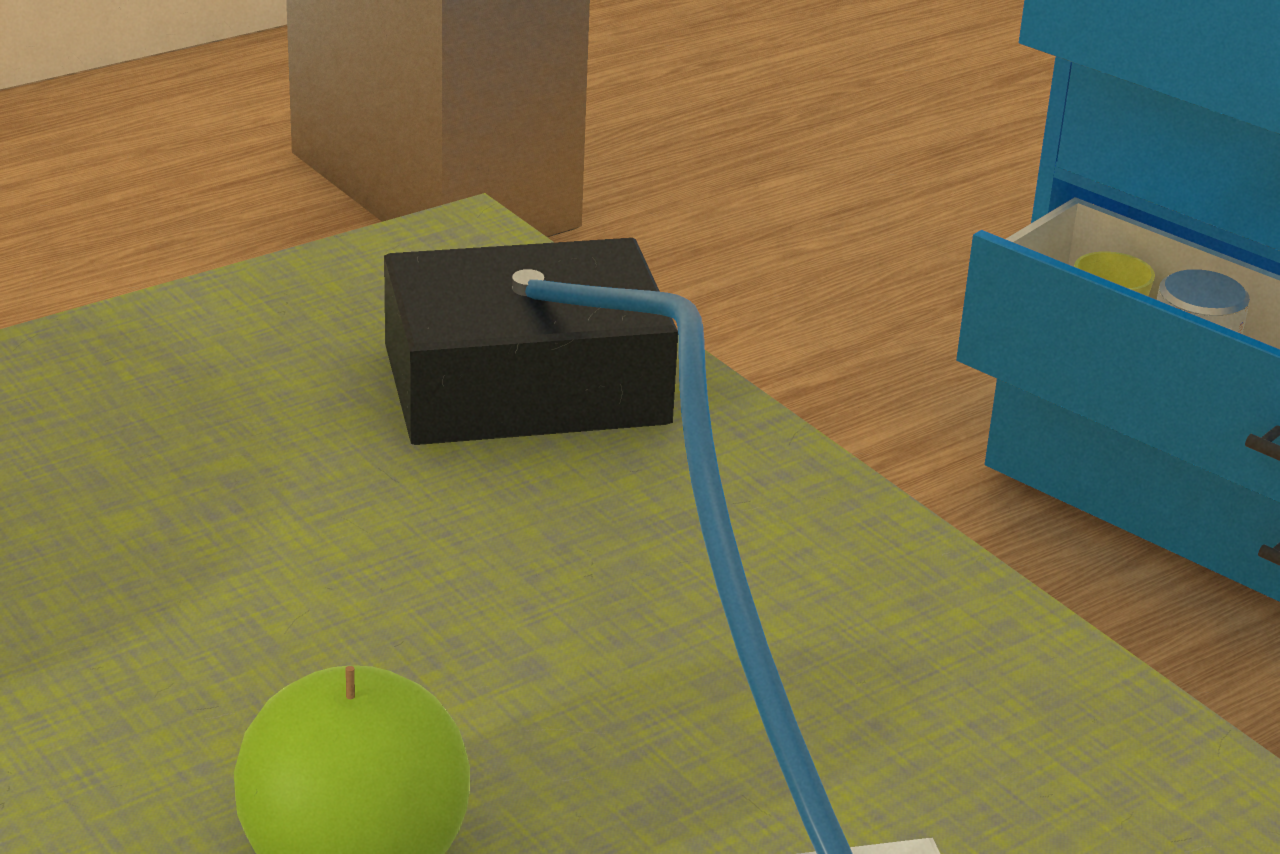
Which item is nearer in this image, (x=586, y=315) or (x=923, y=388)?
(x=586, y=315)

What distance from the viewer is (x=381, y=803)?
0.677 metres

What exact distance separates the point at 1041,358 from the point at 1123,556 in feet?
0.726

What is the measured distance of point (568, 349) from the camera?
910mm

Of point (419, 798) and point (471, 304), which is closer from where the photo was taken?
point (419, 798)

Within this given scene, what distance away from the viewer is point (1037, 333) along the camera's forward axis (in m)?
2.029

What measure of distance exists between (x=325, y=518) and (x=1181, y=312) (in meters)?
1.197

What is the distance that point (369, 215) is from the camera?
262.5cm

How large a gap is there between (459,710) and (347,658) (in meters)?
0.046

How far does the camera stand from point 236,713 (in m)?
0.782

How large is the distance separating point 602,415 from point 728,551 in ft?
1.090

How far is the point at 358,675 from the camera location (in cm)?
70.2

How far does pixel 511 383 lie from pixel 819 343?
5.056 ft

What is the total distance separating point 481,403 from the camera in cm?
91.5

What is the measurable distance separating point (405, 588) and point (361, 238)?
0.260 meters

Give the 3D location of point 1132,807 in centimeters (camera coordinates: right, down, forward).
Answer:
(15.5, 12.0, 76.2)

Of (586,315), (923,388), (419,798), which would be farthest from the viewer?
(923,388)

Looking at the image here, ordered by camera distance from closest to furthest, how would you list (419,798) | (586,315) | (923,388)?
(419,798)
(586,315)
(923,388)

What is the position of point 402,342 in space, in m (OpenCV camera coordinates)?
(-0.090, -0.032, 0.918)

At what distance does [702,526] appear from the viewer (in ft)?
2.002

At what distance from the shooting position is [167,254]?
253.1 cm

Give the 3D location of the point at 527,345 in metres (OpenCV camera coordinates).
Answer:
(-0.042, -0.031, 0.905)

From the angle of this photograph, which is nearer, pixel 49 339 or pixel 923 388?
pixel 49 339
